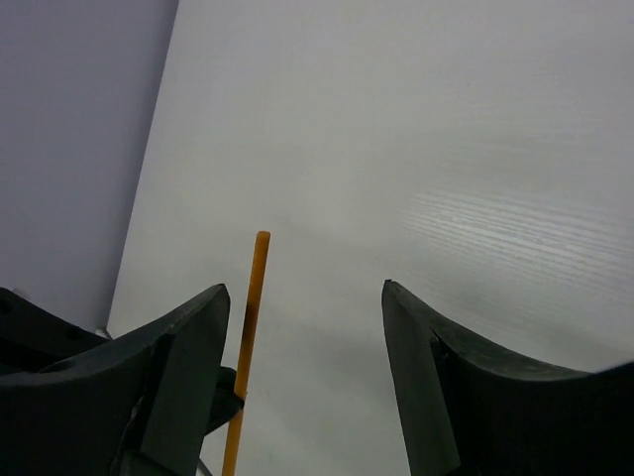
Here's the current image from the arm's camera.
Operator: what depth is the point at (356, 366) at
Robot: 12.0 inches
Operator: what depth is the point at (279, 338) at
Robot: 14.6 inches
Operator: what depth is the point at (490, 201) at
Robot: 9.7 inches
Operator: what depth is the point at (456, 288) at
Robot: 10.1 inches
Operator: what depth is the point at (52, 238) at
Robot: 24.6 inches
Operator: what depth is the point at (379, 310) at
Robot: 11.7 inches
